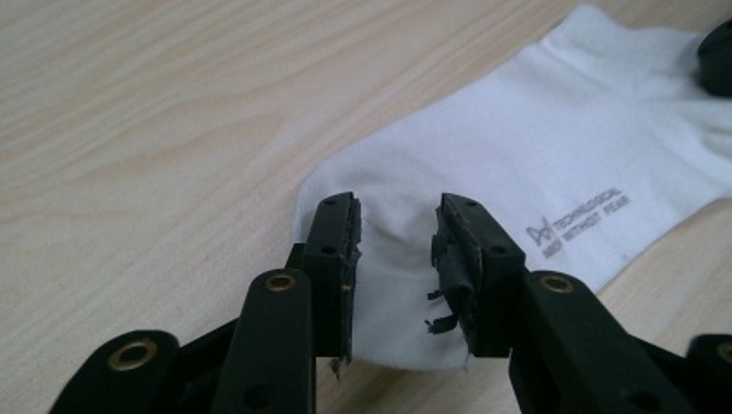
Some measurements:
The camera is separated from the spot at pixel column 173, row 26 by 6.0 in.
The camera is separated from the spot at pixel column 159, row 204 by 4.7 in.
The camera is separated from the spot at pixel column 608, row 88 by 5.3 in.
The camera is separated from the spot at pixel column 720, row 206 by 4.6 in.
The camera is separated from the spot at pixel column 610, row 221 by 4.1 in.
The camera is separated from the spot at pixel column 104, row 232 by 4.5 in.
